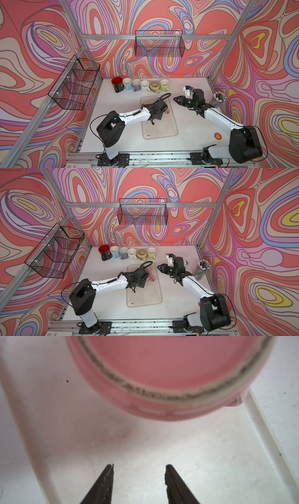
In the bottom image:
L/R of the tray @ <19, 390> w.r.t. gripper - Left
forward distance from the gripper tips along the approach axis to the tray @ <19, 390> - 9.0 cm
